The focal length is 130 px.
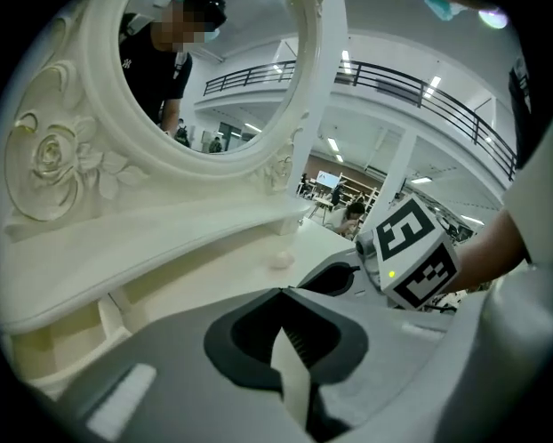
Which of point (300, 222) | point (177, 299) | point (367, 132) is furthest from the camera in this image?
point (367, 132)

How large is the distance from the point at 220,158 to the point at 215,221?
0.128m

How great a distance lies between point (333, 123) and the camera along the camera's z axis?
276.6 centimetres

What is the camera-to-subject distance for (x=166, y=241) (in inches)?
5.28

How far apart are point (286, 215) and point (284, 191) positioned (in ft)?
0.642

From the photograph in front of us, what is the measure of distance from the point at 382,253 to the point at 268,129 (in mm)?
402

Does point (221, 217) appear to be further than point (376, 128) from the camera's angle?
No

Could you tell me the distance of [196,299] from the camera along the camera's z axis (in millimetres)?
170

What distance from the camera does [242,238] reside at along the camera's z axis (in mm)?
341

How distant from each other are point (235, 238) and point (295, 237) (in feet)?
0.664

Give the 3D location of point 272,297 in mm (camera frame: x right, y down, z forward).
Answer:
(-3, 56, 90)

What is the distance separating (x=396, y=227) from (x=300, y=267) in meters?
0.245

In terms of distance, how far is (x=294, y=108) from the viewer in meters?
0.340

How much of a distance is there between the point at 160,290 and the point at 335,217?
188.9 cm

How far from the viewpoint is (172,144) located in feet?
0.503

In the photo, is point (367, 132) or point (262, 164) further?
point (367, 132)

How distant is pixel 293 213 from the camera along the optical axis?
38.9 centimetres

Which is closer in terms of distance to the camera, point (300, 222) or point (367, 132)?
point (300, 222)

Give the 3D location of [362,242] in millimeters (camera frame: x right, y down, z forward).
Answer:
(96, 23, 134)

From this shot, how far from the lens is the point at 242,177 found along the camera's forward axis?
0.315 m

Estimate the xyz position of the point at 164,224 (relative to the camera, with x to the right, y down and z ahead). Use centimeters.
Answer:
(-15.9, 0.4, 15.8)

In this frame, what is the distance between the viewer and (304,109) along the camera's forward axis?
0.357 metres

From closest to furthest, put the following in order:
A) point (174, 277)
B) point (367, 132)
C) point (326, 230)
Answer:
1. point (174, 277)
2. point (326, 230)
3. point (367, 132)
